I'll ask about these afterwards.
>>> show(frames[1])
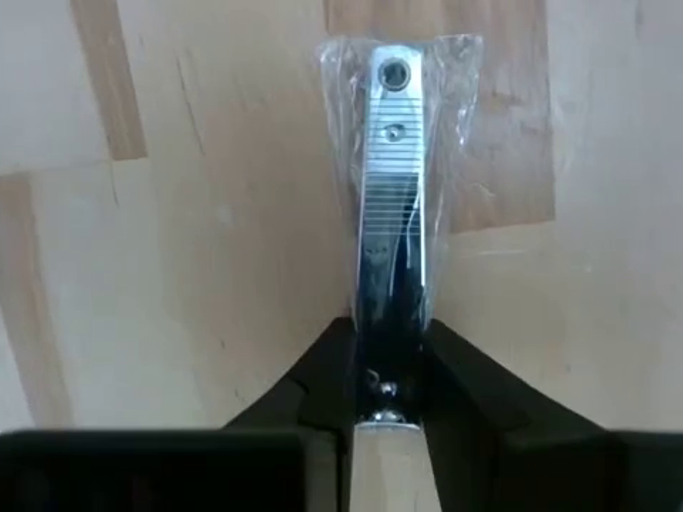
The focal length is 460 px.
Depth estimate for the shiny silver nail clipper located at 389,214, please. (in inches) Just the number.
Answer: 4
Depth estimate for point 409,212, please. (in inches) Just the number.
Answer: 4
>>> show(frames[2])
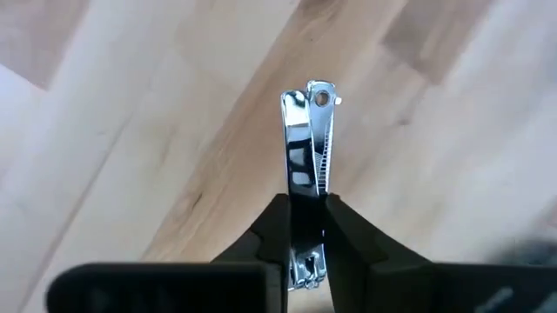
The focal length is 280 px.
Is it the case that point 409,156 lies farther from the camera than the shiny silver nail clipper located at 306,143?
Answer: yes
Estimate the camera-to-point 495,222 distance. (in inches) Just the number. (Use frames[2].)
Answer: 6
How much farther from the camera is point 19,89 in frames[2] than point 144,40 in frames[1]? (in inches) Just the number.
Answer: 2
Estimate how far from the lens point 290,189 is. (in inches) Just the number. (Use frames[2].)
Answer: 4
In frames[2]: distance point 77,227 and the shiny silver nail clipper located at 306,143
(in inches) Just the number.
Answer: 6
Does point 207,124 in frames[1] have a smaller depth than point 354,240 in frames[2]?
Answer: no
